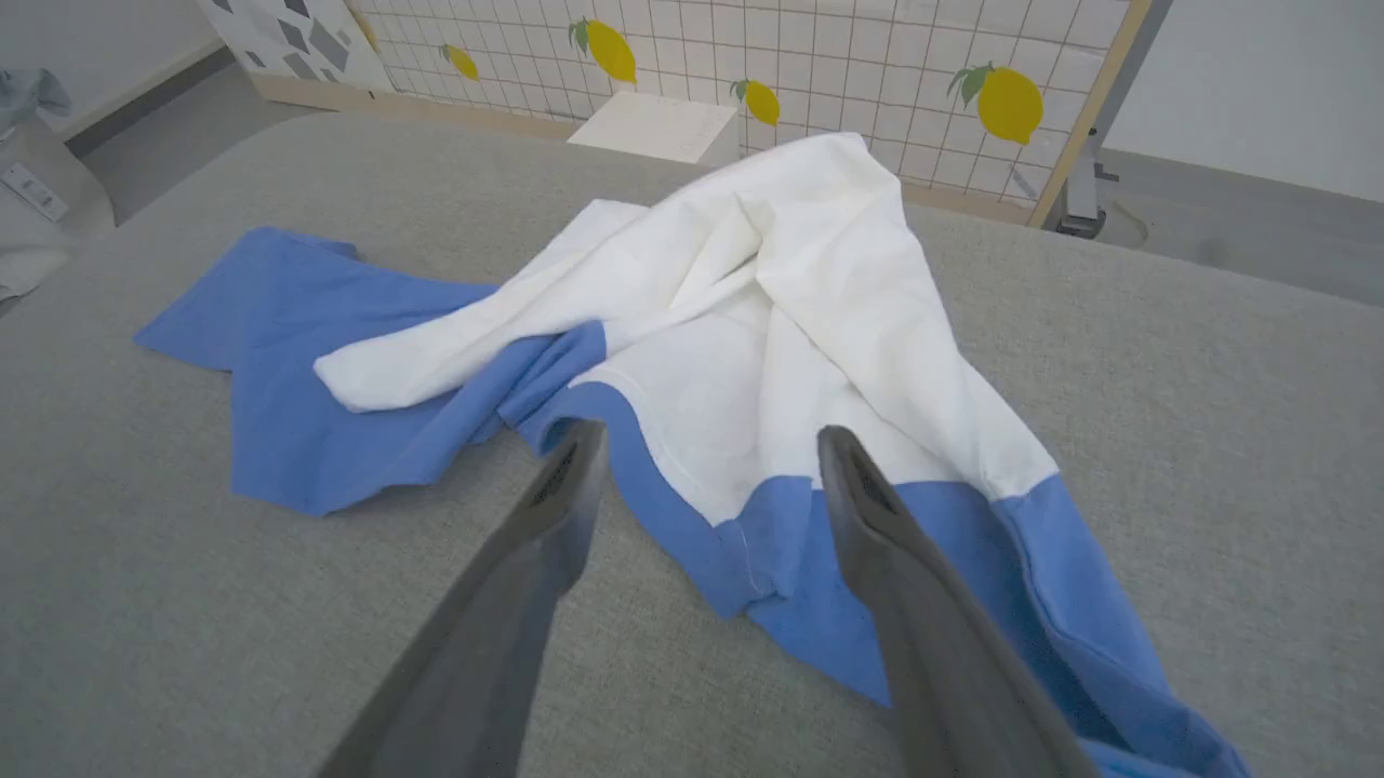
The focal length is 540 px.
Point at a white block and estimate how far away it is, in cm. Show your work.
Location: (651, 125)
Endpoints: (592, 116), (738, 139)
Size in the image = √((738 - 592)² + (139 - 116)²) = 148 px
Real size ≈ 24.0 cm
Depth = focal length · real size / size in the image = 540 · 24.0 / 148 = 87.6 cm
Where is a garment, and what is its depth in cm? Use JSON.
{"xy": [722, 320], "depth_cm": 24.6}
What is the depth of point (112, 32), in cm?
134.3
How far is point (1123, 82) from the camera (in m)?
0.73
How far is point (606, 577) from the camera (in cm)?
19.4
